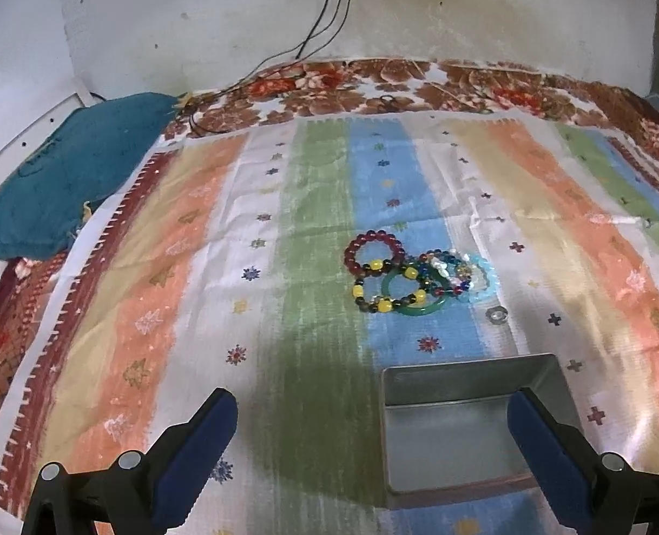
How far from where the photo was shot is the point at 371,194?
48.4 cm

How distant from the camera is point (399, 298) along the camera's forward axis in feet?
1.139

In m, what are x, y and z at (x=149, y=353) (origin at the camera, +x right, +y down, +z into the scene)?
(-0.205, 0.090, 0.325)

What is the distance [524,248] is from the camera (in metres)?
0.367

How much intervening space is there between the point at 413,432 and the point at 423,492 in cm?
8.8

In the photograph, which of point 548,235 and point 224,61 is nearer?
point 548,235

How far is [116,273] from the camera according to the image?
435 mm

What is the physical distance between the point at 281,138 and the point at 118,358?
517 millimetres

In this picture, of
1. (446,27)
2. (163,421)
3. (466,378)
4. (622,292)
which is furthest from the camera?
(446,27)

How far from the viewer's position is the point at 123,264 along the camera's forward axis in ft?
1.473

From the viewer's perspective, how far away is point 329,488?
21.3 centimetres

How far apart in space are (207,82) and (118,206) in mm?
550

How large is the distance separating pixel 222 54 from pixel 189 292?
2.749 feet

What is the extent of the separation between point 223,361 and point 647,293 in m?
0.534

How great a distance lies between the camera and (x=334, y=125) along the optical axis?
2.225 feet

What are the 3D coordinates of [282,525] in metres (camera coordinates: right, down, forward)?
(-0.043, 0.189, 0.192)

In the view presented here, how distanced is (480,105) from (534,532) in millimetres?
876

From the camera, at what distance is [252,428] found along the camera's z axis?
0.832 ft

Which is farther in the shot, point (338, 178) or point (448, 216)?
point (338, 178)

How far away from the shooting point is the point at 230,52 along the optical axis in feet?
2.733

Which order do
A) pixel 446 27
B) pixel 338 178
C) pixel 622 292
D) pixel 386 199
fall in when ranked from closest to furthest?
pixel 622 292 < pixel 386 199 < pixel 338 178 < pixel 446 27

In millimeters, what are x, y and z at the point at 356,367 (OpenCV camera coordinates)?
(24, 90, 292)

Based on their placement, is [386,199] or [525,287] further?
[386,199]
